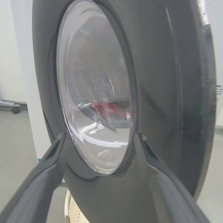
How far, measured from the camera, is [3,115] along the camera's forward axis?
1.222 meters

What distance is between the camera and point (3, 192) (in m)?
0.604

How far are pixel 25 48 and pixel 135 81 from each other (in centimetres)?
44.0

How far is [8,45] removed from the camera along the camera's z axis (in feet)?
3.514

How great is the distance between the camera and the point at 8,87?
119.9cm

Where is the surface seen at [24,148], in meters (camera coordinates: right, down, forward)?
(-0.485, 0.211, 0.871)

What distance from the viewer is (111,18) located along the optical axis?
15.1 cm

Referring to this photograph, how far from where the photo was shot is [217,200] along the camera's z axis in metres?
0.670

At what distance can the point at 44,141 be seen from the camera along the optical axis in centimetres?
57.2

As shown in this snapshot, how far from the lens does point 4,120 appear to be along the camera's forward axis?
45.07 inches

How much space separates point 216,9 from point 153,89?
15.76 inches

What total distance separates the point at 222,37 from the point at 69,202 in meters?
0.574

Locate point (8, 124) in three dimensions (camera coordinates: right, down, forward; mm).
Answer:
(-728, 92, 1105)

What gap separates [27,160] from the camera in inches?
31.00

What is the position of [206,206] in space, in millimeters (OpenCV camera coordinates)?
(383, 384, 637)

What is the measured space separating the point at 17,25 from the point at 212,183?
984 millimetres
